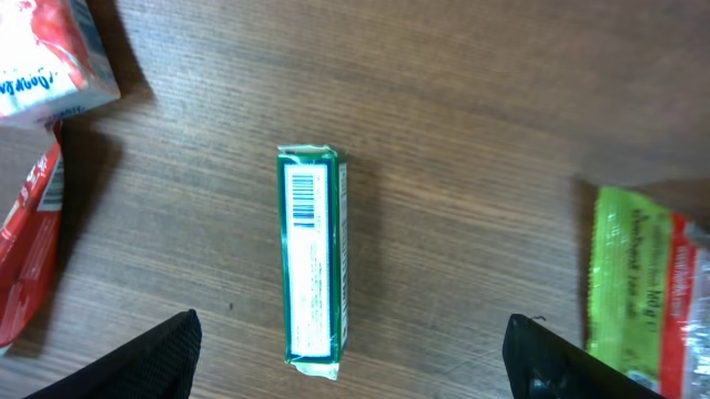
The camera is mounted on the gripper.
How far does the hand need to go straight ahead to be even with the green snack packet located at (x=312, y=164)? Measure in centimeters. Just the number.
6.4

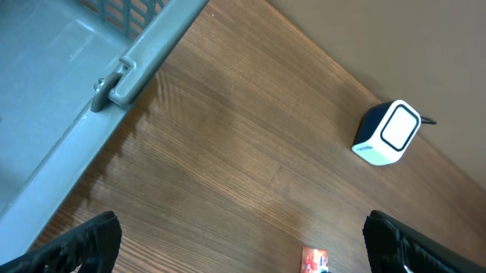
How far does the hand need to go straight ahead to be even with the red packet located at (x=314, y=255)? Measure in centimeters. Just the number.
24.7

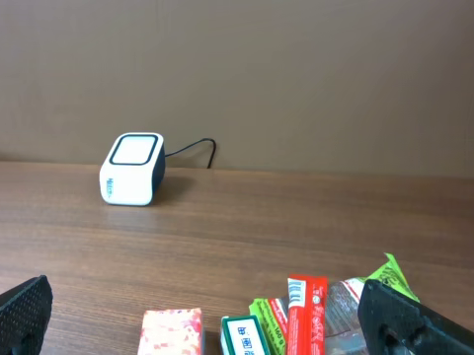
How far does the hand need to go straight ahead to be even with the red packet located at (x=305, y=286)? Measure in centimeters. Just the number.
13.9

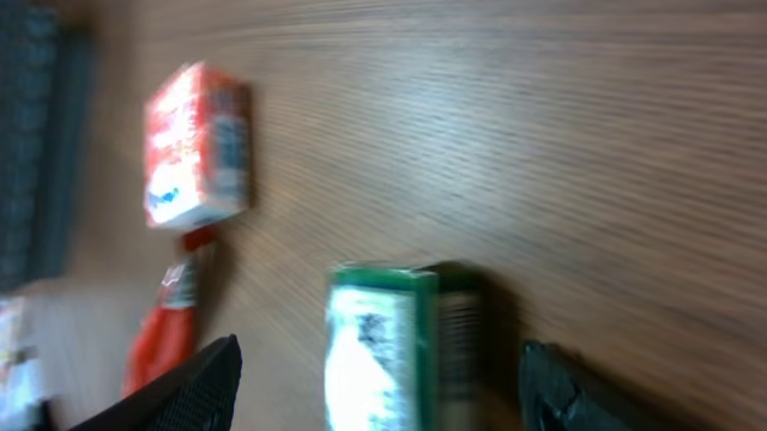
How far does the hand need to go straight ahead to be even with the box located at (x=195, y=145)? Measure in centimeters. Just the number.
10.5

